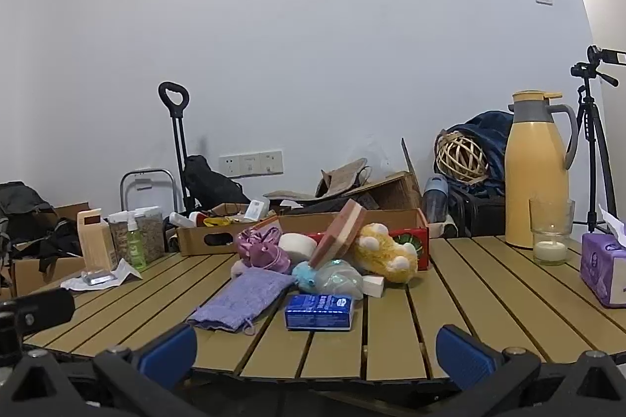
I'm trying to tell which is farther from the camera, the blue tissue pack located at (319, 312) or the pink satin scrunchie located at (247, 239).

For the blue tissue pack located at (319, 312) versus the pink satin scrunchie located at (247, 239), the deeper object is the pink satin scrunchie.

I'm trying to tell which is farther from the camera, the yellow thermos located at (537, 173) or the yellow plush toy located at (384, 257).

For the yellow thermos located at (537, 173) versus the yellow plush toy located at (384, 257), the deeper object is the yellow thermos.

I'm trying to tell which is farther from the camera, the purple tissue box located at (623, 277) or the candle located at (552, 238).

For the purple tissue box located at (623, 277) versus the candle located at (552, 238), the deeper object is the candle.

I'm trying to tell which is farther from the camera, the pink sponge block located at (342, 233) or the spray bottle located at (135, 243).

For the pink sponge block located at (342, 233) versus the spray bottle located at (135, 243), the deeper object is the spray bottle.

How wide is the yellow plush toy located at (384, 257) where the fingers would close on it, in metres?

The yellow plush toy located at (384, 257) is approximately 0.06 metres in width.

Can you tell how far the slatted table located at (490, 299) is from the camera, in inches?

In this image, the depth of the slatted table located at (490, 299) is roughly 17 inches.

